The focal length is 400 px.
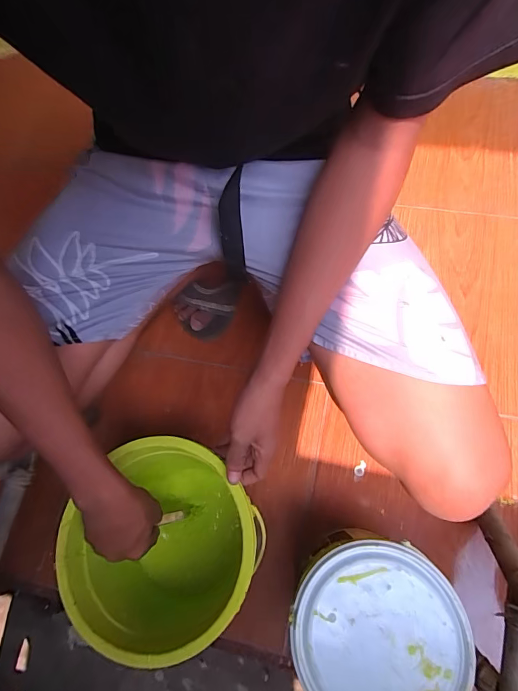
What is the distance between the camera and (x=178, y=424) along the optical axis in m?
0.698

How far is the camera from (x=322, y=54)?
0.259 meters

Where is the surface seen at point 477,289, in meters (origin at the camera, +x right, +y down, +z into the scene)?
(0.400, -0.103, 0.724)

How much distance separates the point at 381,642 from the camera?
398 millimetres

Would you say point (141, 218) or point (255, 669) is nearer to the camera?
point (141, 218)

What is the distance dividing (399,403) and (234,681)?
52.6cm

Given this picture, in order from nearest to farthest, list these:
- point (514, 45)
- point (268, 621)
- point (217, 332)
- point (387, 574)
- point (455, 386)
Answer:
point (514, 45) < point (455, 386) < point (387, 574) < point (268, 621) < point (217, 332)

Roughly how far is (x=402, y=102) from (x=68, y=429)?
1.268 feet

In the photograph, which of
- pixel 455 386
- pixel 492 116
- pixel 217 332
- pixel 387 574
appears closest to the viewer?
pixel 455 386

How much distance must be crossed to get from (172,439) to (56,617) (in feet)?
1.458

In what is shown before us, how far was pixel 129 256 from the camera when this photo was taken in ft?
1.516

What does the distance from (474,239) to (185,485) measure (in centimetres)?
69.6

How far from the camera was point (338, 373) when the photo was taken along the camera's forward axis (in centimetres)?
41.8

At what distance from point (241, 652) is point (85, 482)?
1.304 ft

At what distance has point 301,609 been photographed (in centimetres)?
41.3

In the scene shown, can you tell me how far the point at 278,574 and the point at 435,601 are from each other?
251mm

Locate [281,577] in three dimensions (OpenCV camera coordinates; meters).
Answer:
(0.034, 0.343, 0.584)

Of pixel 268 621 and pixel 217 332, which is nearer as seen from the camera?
pixel 268 621

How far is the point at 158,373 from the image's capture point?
72.8cm

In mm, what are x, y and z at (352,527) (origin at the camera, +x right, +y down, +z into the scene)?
(143, 279, 606)

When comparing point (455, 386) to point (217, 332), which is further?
point (217, 332)

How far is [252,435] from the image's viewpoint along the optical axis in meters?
0.425

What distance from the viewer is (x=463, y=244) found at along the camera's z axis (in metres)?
0.760
